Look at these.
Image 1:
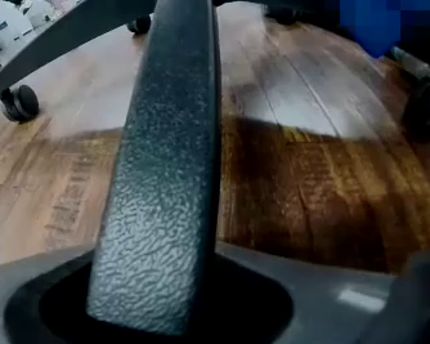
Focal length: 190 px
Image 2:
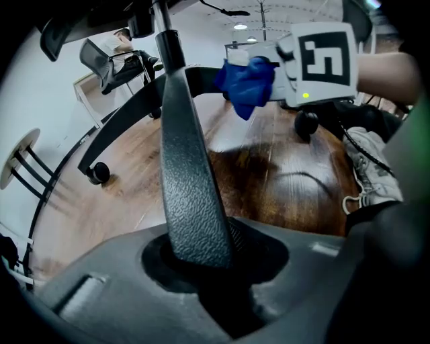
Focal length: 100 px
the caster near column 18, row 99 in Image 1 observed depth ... 20.0 centimetres.
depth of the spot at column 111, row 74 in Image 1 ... 29.9 centimetres.
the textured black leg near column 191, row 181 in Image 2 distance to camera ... 7.0 centimetres.
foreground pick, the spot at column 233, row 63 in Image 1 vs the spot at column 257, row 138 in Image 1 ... The spot at column 257, row 138 in Image 1.
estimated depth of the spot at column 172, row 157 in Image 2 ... 7.6 centimetres.
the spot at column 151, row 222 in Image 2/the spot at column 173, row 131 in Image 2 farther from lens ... The spot at column 151, row 222 in Image 2.
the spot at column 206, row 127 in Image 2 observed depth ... 30.0 centimetres.
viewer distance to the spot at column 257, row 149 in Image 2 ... 21.4 centimetres.
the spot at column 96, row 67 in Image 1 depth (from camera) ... 32.0 centimetres.
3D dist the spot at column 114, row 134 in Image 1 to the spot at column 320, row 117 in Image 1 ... 24.3 centimetres.
